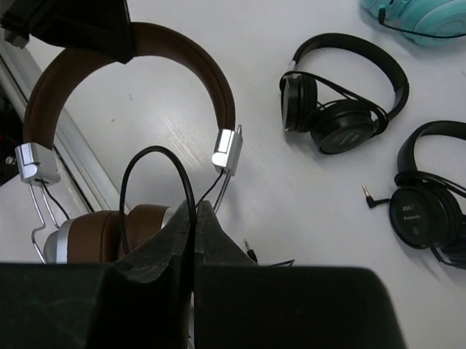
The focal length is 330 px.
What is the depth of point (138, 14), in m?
0.49
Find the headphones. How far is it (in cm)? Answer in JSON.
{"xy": [340, 125], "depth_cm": 34.2}
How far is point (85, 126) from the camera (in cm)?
44.2
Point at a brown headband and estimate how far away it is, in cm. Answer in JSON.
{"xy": [155, 40], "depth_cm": 23.7}
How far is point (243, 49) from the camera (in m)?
0.46
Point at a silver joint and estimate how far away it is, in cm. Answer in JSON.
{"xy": [35, 159], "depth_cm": 22.3}
